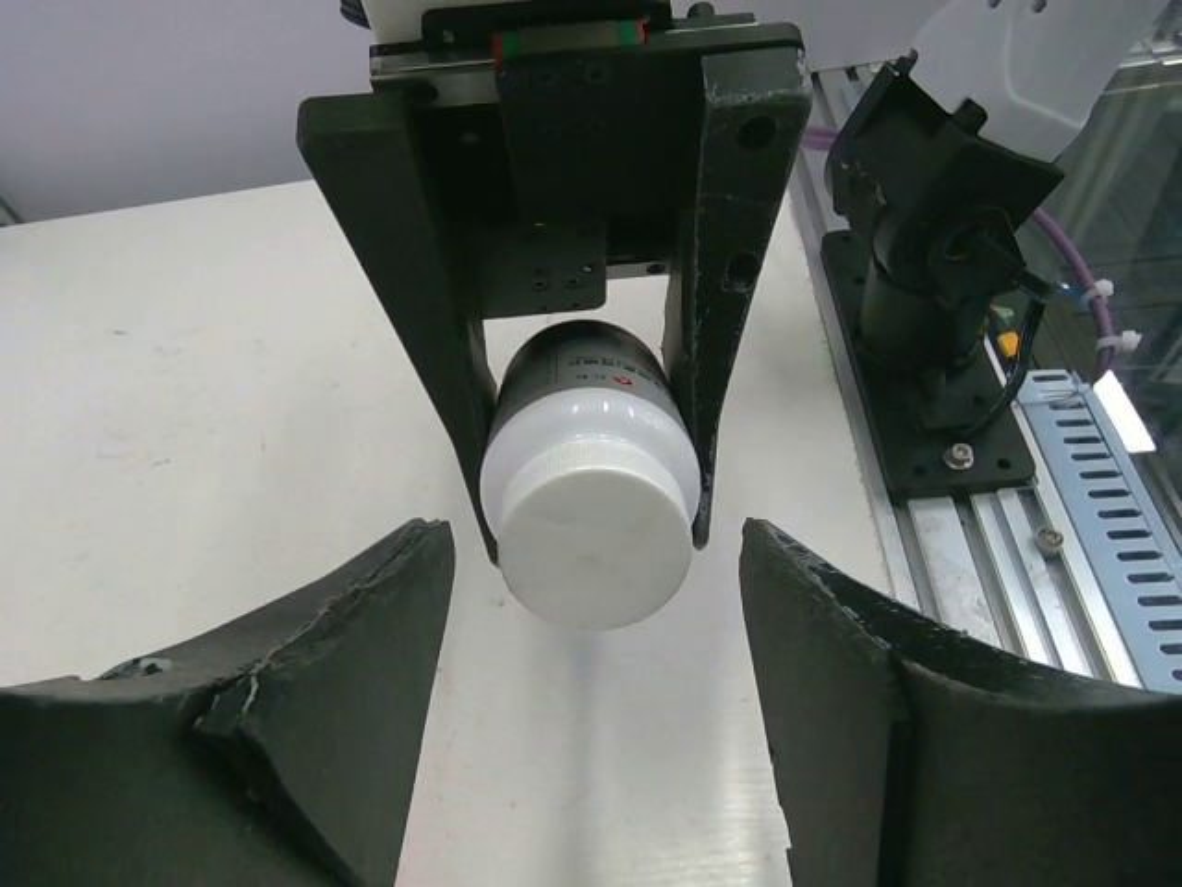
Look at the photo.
How about the white cap located at <597, 544>, does it exceed 0.8 inches across? Return a boolean. True
Could you tell me whether the white bottle located at <588, 475> would fit into a gap 1 inch wide? Return a boolean. False
